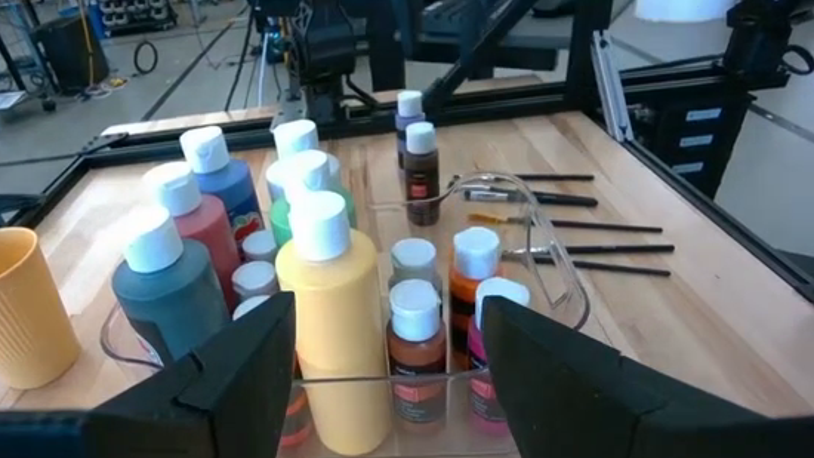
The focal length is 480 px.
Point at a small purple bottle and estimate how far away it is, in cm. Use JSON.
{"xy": [225, 180], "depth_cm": 31.3}
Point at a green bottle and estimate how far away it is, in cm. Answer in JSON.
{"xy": [307, 171], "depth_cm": 25.4}
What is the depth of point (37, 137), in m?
3.304
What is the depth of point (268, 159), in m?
0.667
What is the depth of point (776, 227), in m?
1.640
